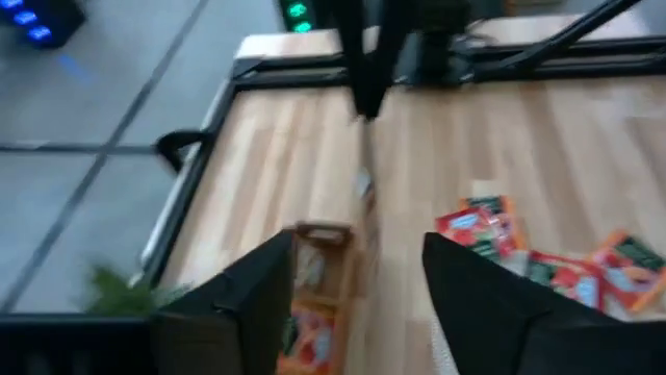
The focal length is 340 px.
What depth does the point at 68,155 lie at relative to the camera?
194.8 centimetres

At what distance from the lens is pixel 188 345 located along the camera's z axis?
4.1cm

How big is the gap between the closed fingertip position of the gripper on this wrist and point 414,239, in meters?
0.334

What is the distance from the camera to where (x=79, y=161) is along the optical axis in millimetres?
1897

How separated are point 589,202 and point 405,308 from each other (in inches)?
10.69

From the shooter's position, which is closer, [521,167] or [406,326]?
[406,326]

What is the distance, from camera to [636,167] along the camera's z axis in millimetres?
439

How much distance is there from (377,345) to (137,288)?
0.256 m

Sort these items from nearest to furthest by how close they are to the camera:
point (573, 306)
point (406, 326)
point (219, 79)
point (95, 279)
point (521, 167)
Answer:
point (573, 306) < point (95, 279) < point (406, 326) < point (521, 167) < point (219, 79)

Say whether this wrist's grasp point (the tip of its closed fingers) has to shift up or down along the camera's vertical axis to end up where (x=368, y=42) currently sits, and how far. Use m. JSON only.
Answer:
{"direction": "up", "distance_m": 0.066}

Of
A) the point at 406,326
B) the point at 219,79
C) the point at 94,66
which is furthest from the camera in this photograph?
the point at 94,66

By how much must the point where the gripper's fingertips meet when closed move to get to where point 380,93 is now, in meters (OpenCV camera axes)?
(0.005, -0.052, 0.006)

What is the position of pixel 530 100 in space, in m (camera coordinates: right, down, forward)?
(0.310, -0.143, 0.532)

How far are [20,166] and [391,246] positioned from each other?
8.060 feet

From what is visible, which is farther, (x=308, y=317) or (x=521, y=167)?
(x=521, y=167)

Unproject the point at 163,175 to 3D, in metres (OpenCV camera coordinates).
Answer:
(-0.889, -0.078, 1.739)

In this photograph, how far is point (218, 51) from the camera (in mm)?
2334

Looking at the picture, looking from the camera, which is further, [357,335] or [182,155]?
[182,155]

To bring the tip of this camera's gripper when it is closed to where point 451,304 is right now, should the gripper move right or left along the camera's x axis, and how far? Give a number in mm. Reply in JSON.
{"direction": "right", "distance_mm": 20}

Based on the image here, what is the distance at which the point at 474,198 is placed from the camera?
17.56 inches

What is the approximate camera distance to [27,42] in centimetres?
277.9

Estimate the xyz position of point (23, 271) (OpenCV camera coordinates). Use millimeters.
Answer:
(-1427, 370, 1526)

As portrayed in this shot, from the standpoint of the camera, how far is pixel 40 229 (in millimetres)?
1655

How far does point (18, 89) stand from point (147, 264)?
297.4cm

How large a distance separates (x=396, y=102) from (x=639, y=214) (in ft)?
1.184

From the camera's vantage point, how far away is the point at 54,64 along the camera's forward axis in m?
2.563

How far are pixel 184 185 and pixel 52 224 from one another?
5.427 ft
